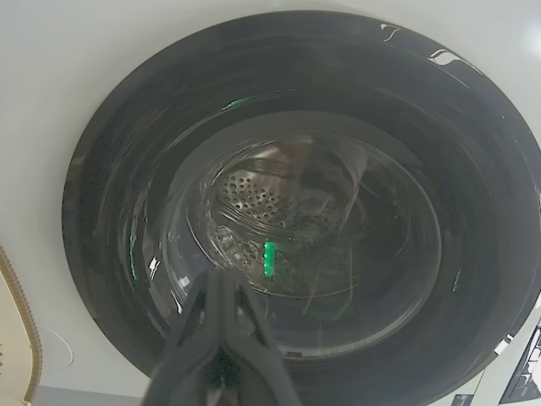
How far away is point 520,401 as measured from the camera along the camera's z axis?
0.564 m

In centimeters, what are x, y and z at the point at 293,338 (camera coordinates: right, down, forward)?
(2.6, 16.5, 51.8)

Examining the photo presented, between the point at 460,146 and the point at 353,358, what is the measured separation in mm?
272

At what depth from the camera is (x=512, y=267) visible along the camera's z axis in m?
0.404

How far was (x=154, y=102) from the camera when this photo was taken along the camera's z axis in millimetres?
334

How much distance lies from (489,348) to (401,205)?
172 millimetres

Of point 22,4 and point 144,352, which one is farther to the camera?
point 144,352

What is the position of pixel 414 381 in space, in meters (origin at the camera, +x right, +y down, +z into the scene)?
(0.159, 0.199, 0.484)

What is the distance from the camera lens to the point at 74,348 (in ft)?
1.855

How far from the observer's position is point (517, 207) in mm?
373

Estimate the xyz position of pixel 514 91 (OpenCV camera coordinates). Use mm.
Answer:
(191, -88, 348)

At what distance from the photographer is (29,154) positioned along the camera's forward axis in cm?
39.7

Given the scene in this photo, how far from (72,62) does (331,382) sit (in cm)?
44.0

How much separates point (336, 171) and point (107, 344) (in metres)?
0.379

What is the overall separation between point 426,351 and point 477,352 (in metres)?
0.049

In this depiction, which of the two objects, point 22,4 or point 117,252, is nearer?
point 22,4

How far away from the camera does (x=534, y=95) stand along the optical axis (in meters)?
0.350

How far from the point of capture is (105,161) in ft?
1.188

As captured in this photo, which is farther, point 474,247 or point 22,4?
point 474,247

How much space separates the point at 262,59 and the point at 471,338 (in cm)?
35.2

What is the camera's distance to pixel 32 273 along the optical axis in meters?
0.491
